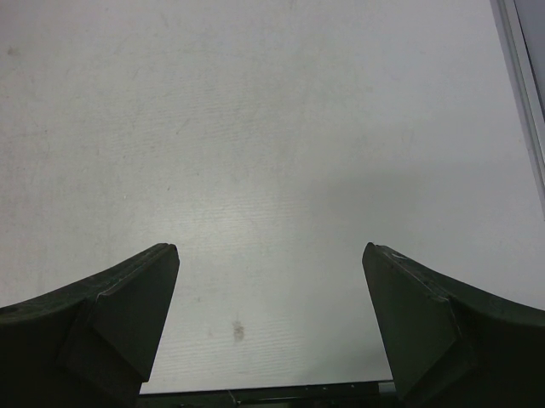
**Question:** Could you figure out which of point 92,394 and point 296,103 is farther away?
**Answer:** Point 296,103 is more distant.

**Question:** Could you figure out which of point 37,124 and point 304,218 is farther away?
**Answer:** Point 37,124 is more distant.

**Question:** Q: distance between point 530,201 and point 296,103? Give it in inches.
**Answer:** About 10.7 in, straight-line.

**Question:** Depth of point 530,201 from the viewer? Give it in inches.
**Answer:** The depth is 13.7 in.

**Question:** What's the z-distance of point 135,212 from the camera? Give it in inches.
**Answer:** It's roughly 15.3 in from the lens.

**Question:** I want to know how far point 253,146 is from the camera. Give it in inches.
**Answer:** The camera is 15.3 in from point 253,146.

